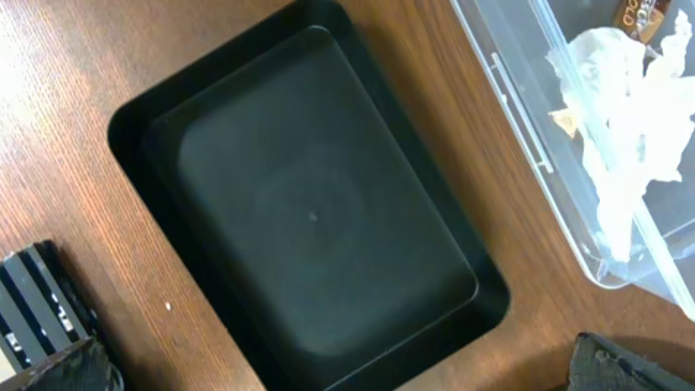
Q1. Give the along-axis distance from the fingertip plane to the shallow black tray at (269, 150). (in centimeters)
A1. 27.1 cm

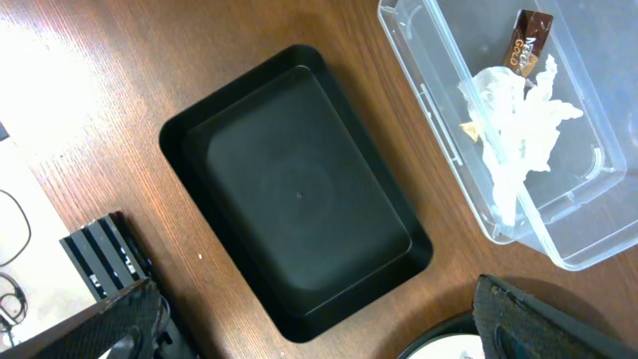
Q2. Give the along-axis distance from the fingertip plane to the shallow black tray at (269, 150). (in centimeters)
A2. 27.1 cm

